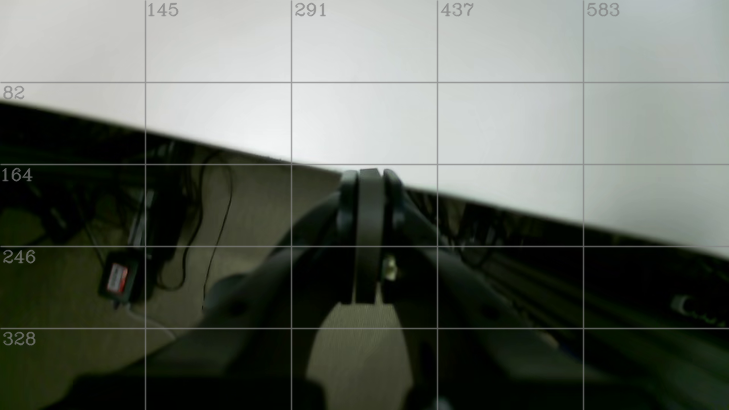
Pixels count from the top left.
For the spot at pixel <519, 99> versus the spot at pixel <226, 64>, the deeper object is the spot at pixel <226, 64>.
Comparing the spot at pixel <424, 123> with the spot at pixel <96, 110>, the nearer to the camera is the spot at pixel <424, 123>.
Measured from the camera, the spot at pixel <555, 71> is 17cm away.
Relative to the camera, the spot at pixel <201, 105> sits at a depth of 20cm.
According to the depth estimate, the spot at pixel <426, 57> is 18cm from the camera.
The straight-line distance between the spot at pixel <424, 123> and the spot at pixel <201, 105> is 14cm.
